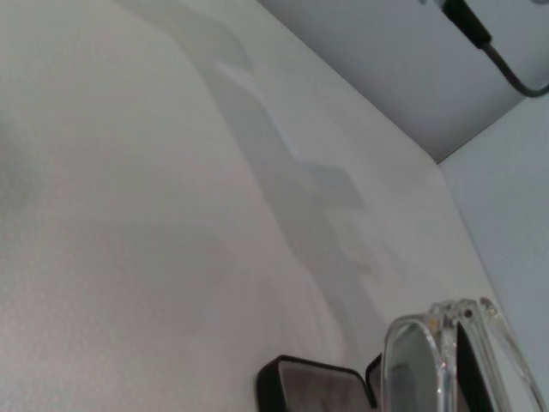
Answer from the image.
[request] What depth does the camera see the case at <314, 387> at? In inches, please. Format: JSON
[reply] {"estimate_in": 9.2}
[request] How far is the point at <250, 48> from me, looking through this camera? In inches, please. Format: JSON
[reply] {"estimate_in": 17.6}
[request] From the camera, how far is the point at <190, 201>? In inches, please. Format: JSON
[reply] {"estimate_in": 10.5}
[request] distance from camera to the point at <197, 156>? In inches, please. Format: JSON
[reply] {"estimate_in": 11.6}
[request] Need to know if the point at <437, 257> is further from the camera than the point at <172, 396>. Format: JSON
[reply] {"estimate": true}
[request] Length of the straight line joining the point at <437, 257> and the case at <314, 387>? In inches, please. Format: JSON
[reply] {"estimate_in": 11.3}
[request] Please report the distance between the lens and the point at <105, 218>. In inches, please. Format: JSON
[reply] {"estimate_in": 8.6}
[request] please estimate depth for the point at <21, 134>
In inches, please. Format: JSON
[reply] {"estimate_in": 8.3}
